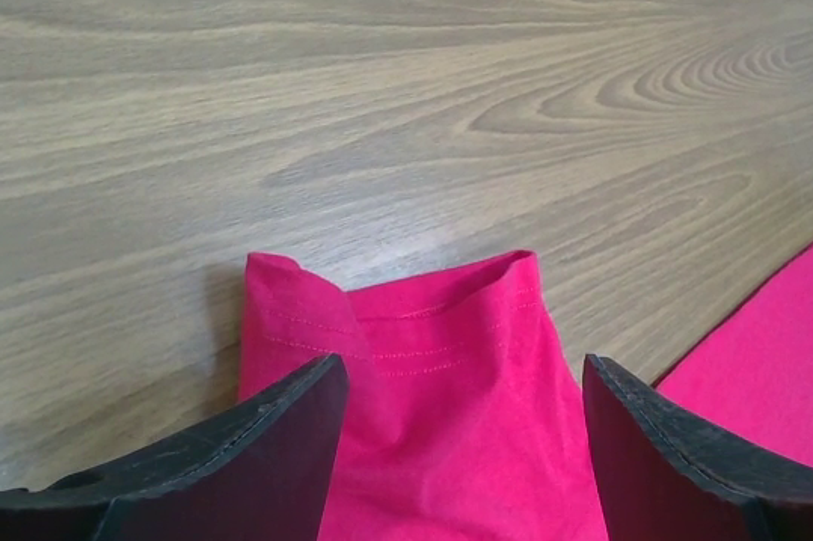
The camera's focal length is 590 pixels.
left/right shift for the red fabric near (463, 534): left 0.4 cm
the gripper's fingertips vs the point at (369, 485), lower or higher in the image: higher
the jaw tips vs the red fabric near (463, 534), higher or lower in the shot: higher
